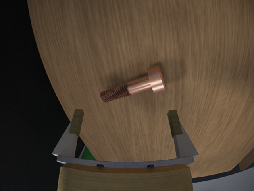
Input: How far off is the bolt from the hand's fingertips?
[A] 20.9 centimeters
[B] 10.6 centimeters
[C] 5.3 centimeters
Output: C
